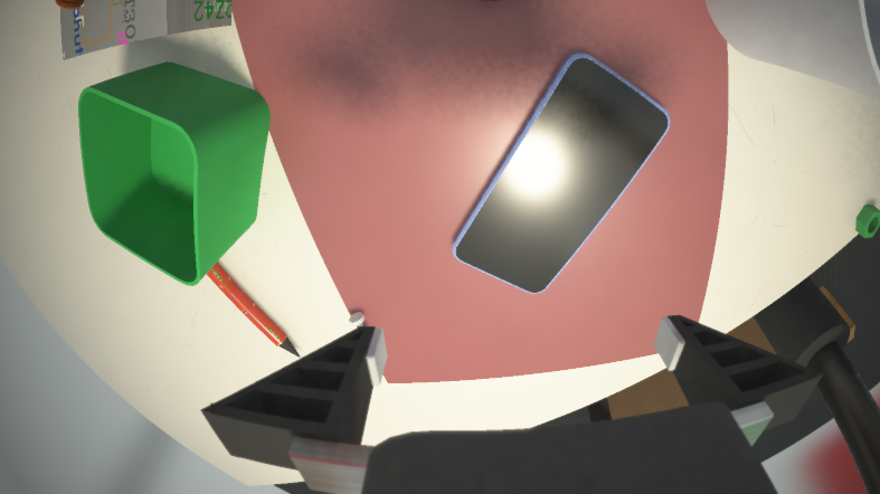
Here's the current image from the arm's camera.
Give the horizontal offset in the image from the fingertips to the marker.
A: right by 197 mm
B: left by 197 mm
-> B
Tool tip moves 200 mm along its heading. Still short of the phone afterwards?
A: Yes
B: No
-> B
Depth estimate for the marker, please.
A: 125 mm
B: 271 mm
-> B
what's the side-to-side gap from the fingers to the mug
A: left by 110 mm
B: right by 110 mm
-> B
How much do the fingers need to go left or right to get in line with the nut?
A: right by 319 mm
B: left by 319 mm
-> A
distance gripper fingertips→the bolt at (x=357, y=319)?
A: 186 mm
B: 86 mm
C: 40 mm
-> A
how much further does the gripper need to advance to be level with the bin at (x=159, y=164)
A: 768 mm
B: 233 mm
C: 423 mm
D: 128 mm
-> D
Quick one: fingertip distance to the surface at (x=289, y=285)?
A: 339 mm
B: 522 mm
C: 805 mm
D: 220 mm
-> D
